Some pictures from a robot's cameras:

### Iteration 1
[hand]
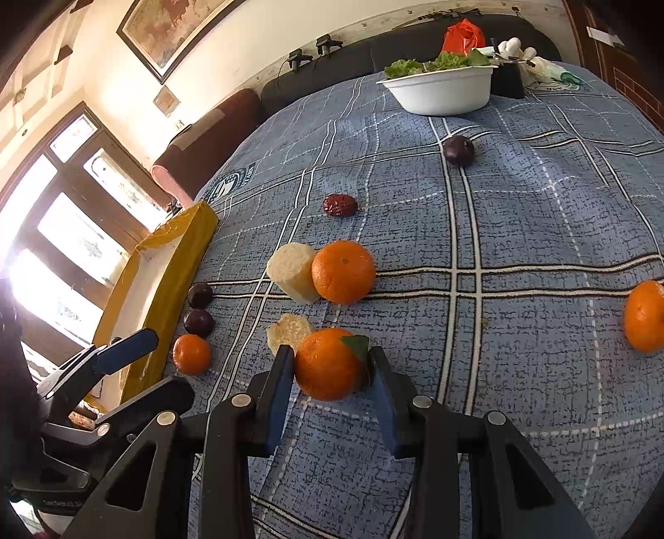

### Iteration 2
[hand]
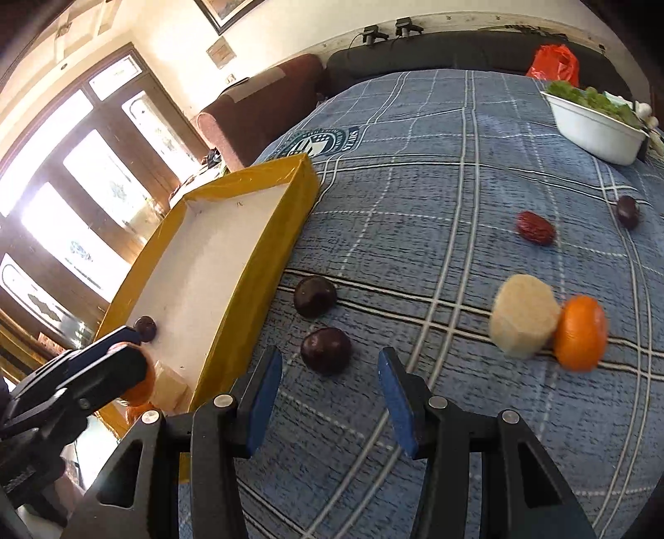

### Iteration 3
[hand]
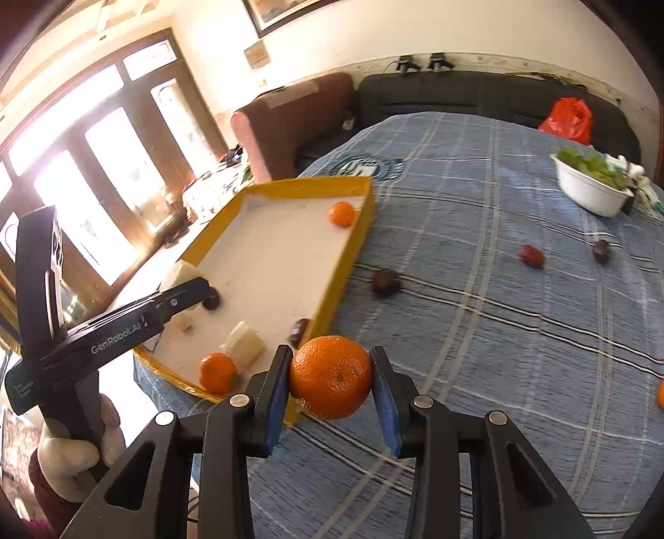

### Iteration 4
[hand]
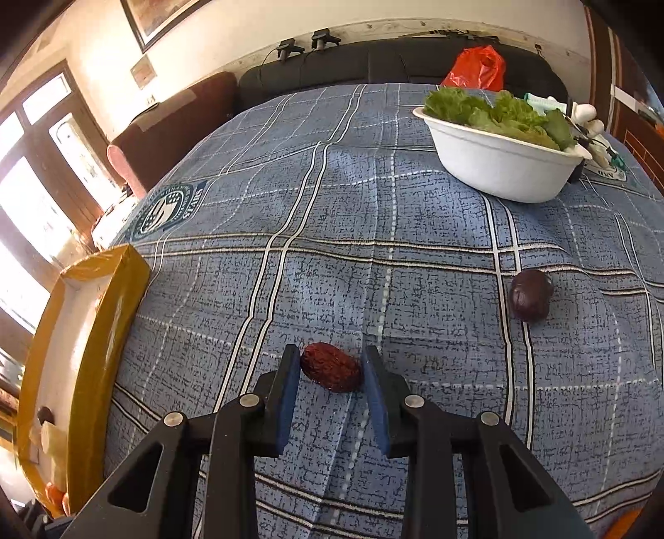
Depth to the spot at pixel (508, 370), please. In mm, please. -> 99 millimetres
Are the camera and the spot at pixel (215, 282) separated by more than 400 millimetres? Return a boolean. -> False
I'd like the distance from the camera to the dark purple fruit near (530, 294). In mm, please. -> 101 millimetres
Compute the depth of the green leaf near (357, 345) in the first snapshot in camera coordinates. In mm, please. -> 111 millimetres
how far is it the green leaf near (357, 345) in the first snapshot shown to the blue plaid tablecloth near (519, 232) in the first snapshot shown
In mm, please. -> 120 millimetres
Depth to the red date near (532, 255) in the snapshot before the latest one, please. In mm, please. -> 195 millimetres
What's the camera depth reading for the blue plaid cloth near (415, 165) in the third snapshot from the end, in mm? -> 223 millimetres
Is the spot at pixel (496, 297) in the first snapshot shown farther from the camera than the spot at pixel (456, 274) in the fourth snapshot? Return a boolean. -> False
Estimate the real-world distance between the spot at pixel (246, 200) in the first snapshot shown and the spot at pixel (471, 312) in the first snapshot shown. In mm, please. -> 314 millimetres
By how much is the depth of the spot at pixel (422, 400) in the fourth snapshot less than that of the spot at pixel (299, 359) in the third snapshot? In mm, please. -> 29 millimetres
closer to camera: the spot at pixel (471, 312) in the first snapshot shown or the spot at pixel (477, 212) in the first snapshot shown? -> The spot at pixel (471, 312) in the first snapshot shown
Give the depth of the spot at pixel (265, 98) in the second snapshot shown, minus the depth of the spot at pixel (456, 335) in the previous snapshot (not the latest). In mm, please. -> 924 millimetres
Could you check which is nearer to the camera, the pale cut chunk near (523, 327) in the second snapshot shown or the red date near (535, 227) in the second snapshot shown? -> The pale cut chunk
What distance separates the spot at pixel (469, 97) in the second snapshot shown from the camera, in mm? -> 290 millimetres
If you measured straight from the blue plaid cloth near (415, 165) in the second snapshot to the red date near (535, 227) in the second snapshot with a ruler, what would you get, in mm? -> 138 millimetres
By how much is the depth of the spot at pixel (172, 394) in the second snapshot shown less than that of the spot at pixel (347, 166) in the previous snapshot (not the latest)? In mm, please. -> 293 millimetres
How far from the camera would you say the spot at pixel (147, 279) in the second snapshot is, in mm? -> 288 millimetres
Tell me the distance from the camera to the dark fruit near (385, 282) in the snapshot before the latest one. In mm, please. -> 226 millimetres
